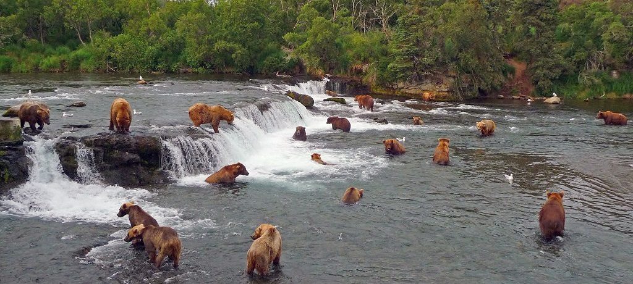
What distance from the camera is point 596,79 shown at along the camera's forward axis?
40812 mm

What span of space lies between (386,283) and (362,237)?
2.26 m

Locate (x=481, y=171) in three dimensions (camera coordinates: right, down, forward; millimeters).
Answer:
(5703, 1013, 18078)

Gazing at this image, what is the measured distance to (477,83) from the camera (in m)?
39.4

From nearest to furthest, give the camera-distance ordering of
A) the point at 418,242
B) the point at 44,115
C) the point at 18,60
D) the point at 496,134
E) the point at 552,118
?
the point at 418,242 < the point at 44,115 < the point at 496,134 < the point at 552,118 < the point at 18,60

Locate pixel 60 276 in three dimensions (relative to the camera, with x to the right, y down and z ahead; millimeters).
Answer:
(-4770, 2521, 9781)

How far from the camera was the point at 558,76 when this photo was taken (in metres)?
41.0

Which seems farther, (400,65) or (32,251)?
(400,65)

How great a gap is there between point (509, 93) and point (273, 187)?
31189 millimetres

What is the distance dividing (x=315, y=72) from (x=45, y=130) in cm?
3153

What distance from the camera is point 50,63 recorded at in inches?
1905

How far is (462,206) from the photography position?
14258 millimetres

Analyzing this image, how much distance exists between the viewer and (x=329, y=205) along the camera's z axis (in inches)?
558

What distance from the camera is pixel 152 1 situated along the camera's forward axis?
206ft

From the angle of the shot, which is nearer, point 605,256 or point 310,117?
point 605,256

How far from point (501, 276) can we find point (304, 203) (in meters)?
5.78

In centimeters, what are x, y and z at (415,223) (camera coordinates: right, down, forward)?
(245, 202, 1301)

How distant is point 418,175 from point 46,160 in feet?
37.5

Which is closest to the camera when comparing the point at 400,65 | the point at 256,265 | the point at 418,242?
the point at 256,265

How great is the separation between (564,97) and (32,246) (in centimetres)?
3964

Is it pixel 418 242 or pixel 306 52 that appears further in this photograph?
pixel 306 52

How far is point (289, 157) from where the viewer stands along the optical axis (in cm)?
1977

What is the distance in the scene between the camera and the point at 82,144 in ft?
51.6
